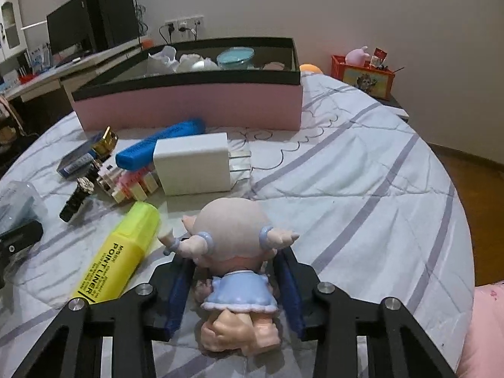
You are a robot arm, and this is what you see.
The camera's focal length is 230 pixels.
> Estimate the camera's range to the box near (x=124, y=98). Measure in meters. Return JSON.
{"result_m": 0.222}
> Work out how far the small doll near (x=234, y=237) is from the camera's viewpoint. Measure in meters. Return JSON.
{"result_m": 0.093}
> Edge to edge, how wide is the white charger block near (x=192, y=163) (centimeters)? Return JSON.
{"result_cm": 4.7}
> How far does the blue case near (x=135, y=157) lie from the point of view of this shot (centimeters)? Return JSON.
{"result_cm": 14.4}
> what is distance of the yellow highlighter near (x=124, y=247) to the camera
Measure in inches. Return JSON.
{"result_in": 4.6}
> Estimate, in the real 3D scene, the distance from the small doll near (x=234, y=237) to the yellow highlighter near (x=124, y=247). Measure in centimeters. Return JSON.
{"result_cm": 6.7}
